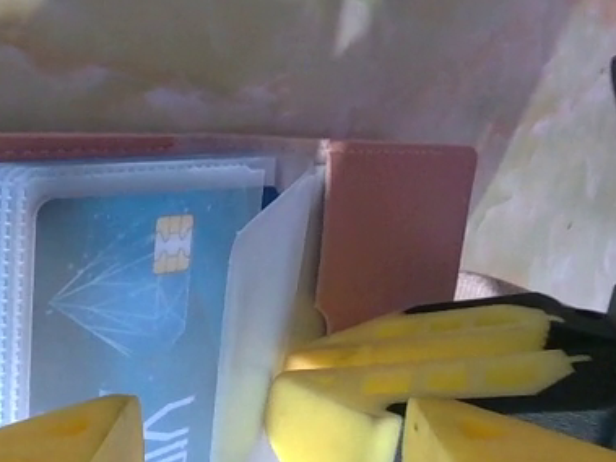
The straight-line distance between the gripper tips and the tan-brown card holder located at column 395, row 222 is 8.5 centimetres.
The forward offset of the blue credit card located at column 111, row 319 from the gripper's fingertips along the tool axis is 1.9 centimetres.
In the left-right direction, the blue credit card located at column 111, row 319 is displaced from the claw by 2.9 centimetres left.
